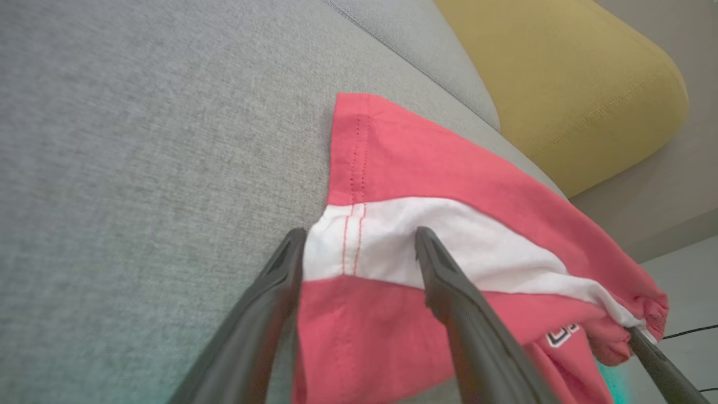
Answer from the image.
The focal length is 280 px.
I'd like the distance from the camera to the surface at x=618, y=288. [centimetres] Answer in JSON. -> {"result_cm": 19.3}
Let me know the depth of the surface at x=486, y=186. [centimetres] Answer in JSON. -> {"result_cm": 14.2}
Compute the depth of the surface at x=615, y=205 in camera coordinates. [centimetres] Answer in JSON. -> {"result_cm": 72.9}
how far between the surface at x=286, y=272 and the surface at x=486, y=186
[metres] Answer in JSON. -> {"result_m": 0.110}
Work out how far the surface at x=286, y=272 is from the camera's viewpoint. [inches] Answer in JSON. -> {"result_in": 3.2}
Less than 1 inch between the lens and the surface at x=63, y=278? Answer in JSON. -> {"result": false}
